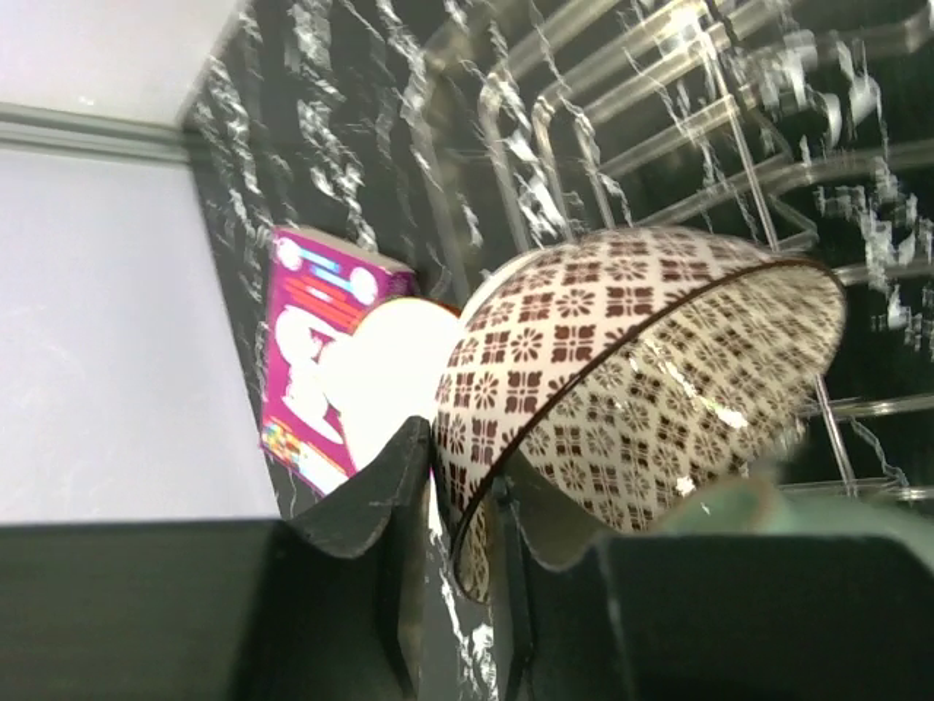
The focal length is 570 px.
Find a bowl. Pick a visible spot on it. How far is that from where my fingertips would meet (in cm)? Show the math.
Where the fingertips would meet: pixel (461, 429), depth: about 14.9 cm
Bowl: pixel (639, 358), depth: about 17.9 cm
Forward = object depth - fingertip depth = 17.9 - 14.9 = 3.0 cm
Right of the fingertips: about 5.6 cm
Down from the fingertips: about -1.8 cm
Straight-line distance = sqrt(forward^2 + right^2 + down^2) = sqrt(3.0^2 + 5.6^2 + (-1.8)^2) = 6.6 cm
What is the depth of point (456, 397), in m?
0.123
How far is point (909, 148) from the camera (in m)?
0.204
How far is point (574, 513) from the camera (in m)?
0.085
